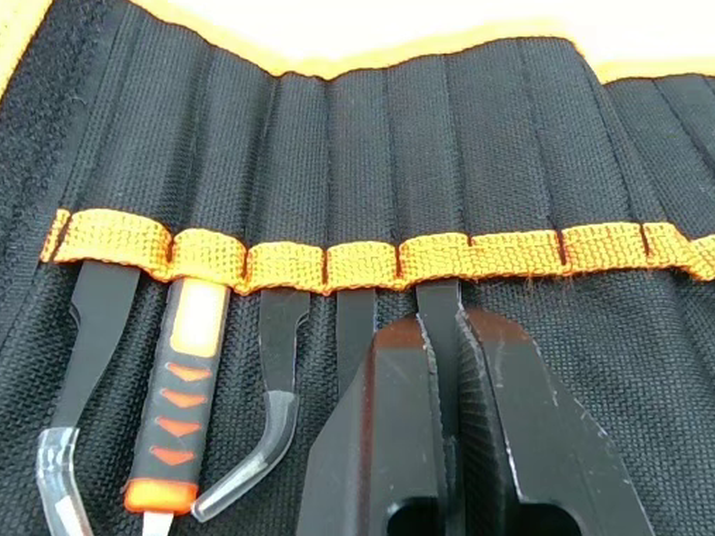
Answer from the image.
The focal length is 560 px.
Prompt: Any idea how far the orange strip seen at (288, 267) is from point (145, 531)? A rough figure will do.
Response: 50 mm.

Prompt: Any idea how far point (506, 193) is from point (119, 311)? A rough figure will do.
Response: 77 mm.

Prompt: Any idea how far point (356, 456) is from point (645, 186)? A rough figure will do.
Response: 91 mm.

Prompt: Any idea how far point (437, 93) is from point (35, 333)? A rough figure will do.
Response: 97 mm.

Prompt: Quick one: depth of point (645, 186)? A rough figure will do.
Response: 115 mm.

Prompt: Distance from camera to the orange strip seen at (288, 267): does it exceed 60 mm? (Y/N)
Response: Y.

